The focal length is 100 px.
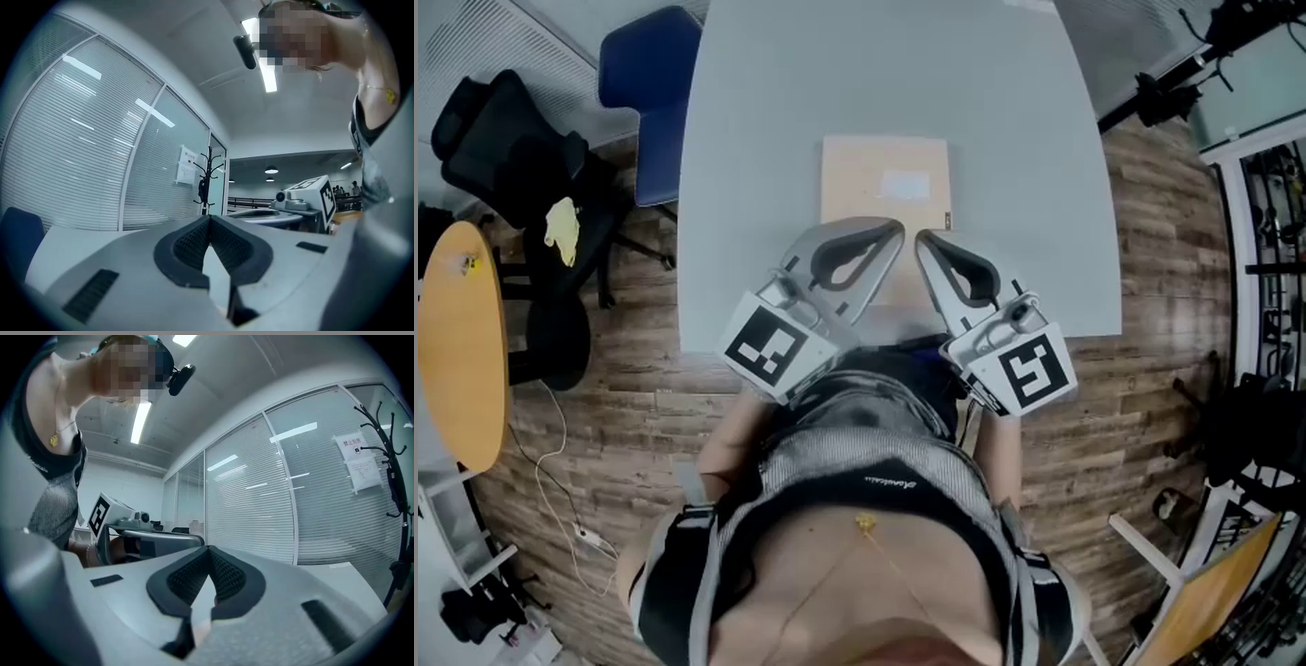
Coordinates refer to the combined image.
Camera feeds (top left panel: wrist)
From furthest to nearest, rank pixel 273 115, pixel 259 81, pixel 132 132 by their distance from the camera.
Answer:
1. pixel 273 115
2. pixel 259 81
3. pixel 132 132

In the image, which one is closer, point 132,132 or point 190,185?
point 132,132

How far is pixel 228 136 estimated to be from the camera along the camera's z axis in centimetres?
247.5

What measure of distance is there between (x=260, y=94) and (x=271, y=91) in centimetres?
71.9

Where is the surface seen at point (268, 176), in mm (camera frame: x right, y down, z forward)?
(2466, 452, 3533)

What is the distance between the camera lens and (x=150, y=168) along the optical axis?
83.5 cm

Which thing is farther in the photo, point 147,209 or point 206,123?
point 206,123

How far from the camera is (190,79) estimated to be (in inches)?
50.90

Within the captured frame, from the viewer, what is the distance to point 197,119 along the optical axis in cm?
144.5

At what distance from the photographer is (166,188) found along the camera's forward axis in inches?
38.16

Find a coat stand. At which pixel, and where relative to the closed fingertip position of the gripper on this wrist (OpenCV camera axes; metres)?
(208, 177), offset (0.008, 0.103, 1.036)

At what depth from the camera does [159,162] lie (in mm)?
918

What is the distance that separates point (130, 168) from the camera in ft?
2.214

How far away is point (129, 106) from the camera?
650mm

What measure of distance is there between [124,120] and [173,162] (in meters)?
0.630

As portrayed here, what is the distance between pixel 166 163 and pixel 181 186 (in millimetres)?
344

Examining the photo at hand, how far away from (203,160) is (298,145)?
2138mm

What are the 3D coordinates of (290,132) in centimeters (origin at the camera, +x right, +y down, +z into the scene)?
(200.9, -77.5, 186.9)
